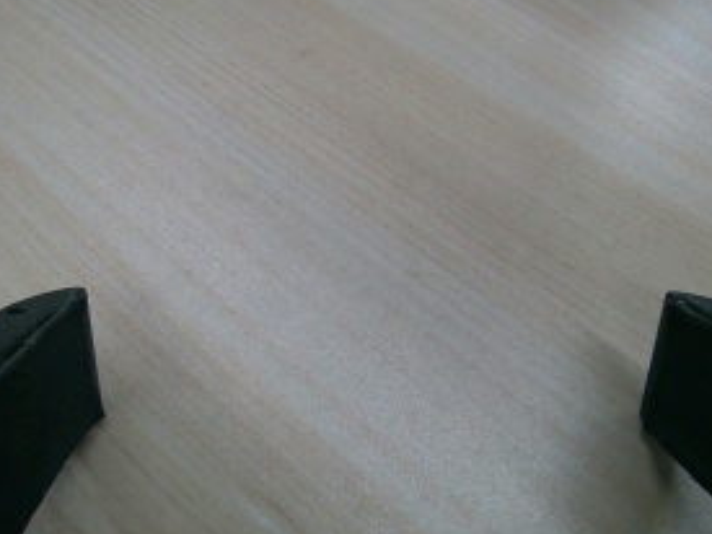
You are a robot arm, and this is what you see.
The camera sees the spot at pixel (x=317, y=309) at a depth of 107 millimeters.
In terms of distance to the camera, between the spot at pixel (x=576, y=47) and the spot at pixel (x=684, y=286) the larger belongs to the spot at pixel (x=576, y=47).
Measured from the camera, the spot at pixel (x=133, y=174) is 117 millimeters away.
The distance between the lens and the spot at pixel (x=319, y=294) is 108 millimeters.
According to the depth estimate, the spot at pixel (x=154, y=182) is 117 millimeters from the camera.
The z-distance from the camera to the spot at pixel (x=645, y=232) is 119 millimeters.
